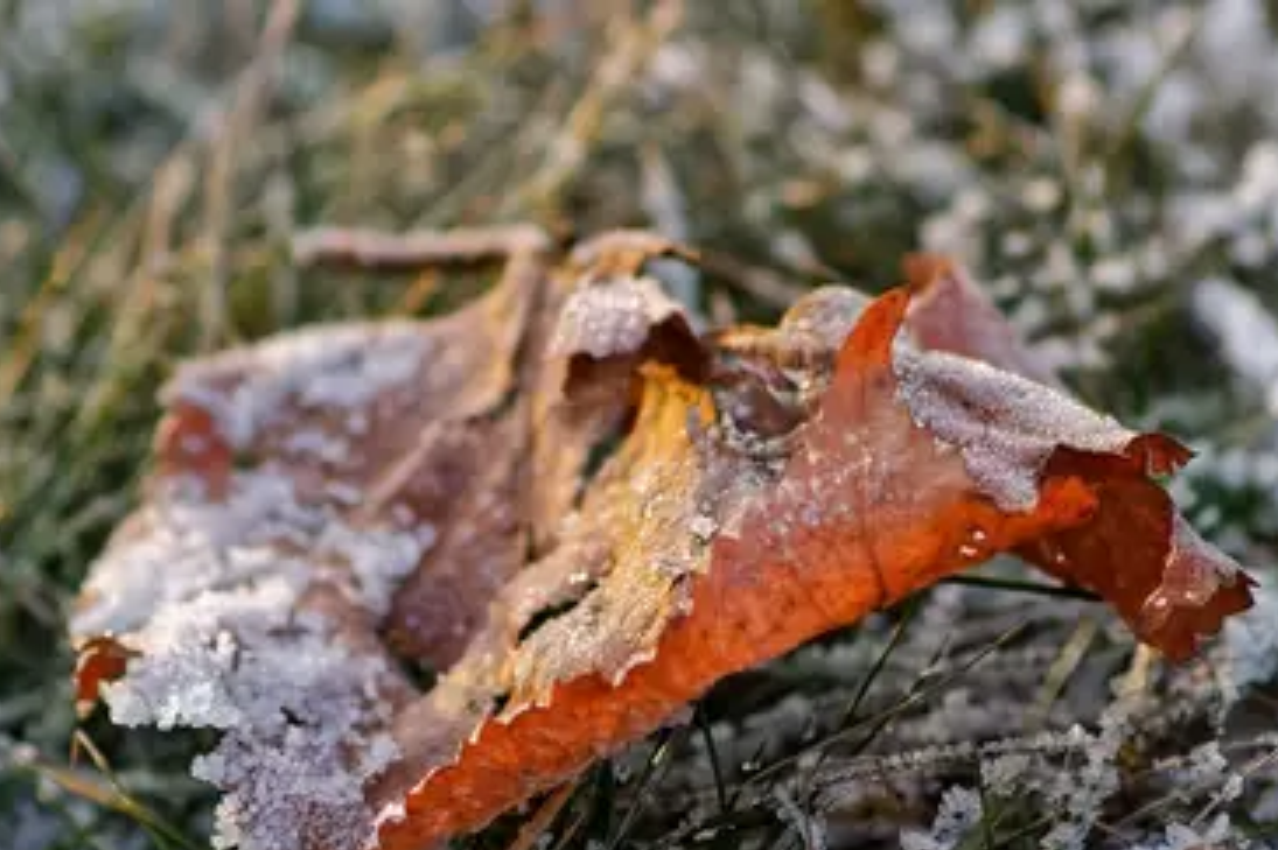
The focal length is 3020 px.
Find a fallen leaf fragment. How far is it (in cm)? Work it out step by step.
Pixel: (579, 529)
Edges: (75, 634), (1178, 445)
Span in the image = √((1178 - 75)² + (634 - 445)²) = 1119 px
True span ≈ 7.5 cm
Depth = focal length × true span / span in the image = 3020 × 7.5 / 1119 = 20.2 cm
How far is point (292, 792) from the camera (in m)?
0.196
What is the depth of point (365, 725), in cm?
20.2
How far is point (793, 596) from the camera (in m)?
0.183
